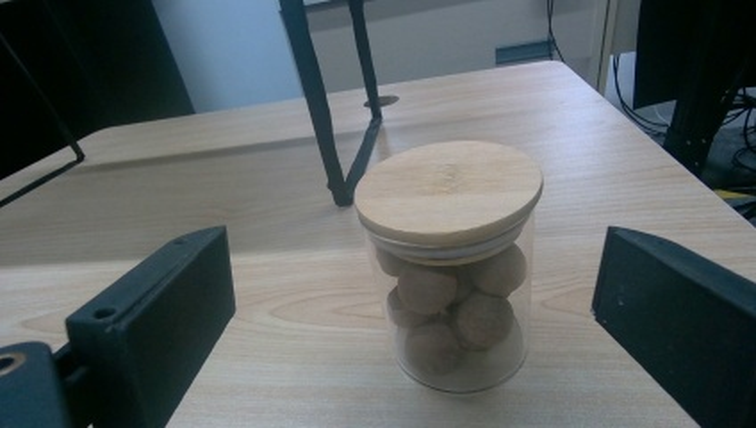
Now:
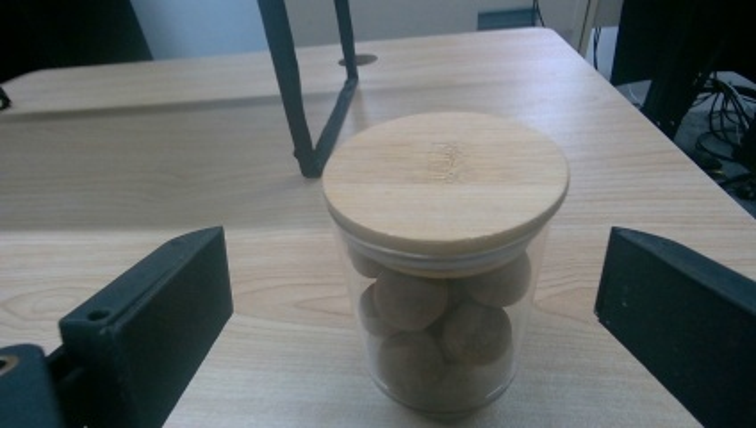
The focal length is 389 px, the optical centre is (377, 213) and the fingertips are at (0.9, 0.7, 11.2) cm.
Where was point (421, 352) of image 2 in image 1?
[440, 338]
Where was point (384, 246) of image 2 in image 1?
[400, 241]
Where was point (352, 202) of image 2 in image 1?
[376, 211]
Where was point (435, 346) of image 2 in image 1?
[452, 333]
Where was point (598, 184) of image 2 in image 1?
[602, 198]
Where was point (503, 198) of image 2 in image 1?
[490, 202]
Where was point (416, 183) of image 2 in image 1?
[425, 195]
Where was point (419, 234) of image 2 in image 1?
[426, 229]
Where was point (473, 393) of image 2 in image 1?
[487, 374]
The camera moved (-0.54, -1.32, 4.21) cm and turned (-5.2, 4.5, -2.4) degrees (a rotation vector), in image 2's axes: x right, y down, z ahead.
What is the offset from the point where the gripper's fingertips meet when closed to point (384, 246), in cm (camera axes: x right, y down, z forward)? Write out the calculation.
In image 1: (400, 241)
Lens distortion: small
With the camera's turn undone = (400, 241) rotated by (5.2, -4.5, 2.4) degrees = (369, 206)
Disparity in y = 206 - 246 = -40 px
Pixels from centre = 206 - 213 = -7 px
Depth = (focal length * move down - pixels from centre * move ahead) / disparity = (389 * (-1.32) - (-7) * 4.21) / (-40) = (-513.48 - (-29.47)) / (-40) = -484.01 / (-40) = 12.1 cm
Right of the camera = (x - centre x) * depth / focal length = (384 - 377) * 12.1 / 389 = 0.2 cm
Down from the camera = (y - centre y) * depth / focal length = (246 - 213) * 12.1 / 389 = 1.0 cm
Offset = (right, down, depth) - fingertips = (0.2, 1.0, 12.1) - (0.9, 0.7, 11.2) = (-0.7, 0.3, 0.9) cm
If I closed now, would that point be between the fingertips? maybe
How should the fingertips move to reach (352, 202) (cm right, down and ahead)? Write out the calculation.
In image 1: (376, 211)
Lens distortion: small
With the camera's turn undone = (376, 211) rotated by (5.2, -4.5, 2.4) degrees = (346, 175)
Disparity in y = 175 - 202 = -27 px
Pixels from centre = 175 - 213 = -38 px
Depth = (focal length * move down - pixels from centre * move ahead) / disparity = (389 * (-1.32) - (-38) * 4.21) / (-27) = (-513.48 - (-159.98)) / (-27) = -353.5 / (-27) = 13.1 cm
Right of the camera = (x - centre x) * depth / focal length = (352 - 377) * 13.1 / 389 = -0.8 cm
Down from the camera = (y - centre y) * depth / focal length = (202 - 213) * 13.1 / 389 = -0.4 cm
Offset = (right, down, depth) - fingertips = (-0.8, -0.4, 13.1) - (0.9, 0.7, 11.2) = (-1.7, -1.1, 1.9) cm
If I closed now, would that point be between the fingertips? no
